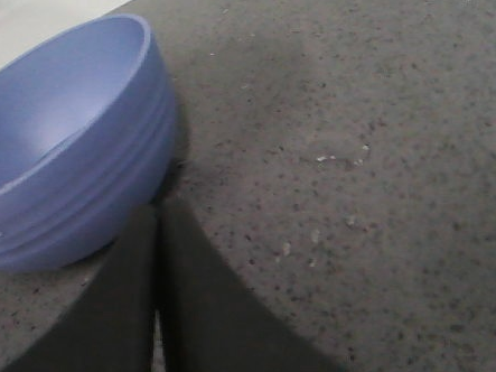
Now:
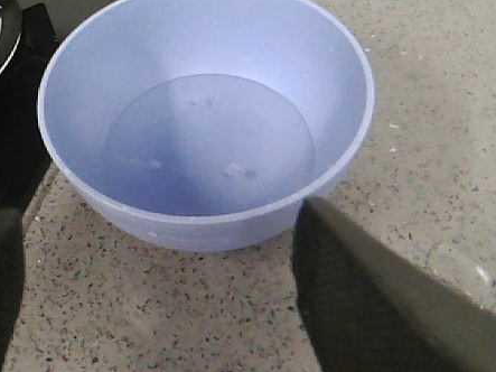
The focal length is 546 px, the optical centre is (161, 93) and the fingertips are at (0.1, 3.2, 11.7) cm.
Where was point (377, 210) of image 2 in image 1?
[249, 147]
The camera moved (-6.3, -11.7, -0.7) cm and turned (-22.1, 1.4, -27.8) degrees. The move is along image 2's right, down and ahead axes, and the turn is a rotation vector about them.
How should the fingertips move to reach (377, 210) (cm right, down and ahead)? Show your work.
In image 1: (249, 147)
Lens distortion: small
With the camera's turn undone = (249, 147) rotated by (22.1, -1.4, 27.8) degrees = (253, -26)
Disparity in y = -26 - 210 = -236 px
Pixels from centre = -26 - 93 = -119 px
Depth = (focal length × move down - pixels from centre × move ahead) / disparity = (546 × (-11.7) - (-119) × (-0.7)) / (-236) = (-6388.2 - 83.3) / (-236) = -6471.5 / (-236) = 27.4 cm
Right of the camera = (x - centre x) × depth / focal length = (377 - 161) × 27.4 / 546 = 10.8 cm
Down from the camera = (y - centre y) × depth / focal length = (210 - 93) × 27.4 / 546 = 5.9 cm
Offset = (right, down, depth) - fingertips = (10.8, 5.9, 27.4) - (0.1, 3.2, 11.7) = (10.7, 2.7, 15.7) cm
Between the fingers? no
